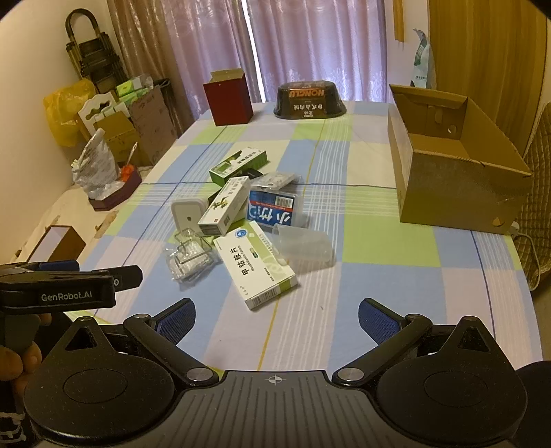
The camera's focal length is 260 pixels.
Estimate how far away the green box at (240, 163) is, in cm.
53.3
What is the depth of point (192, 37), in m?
1.232
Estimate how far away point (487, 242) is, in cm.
30.9
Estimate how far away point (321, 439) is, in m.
0.036
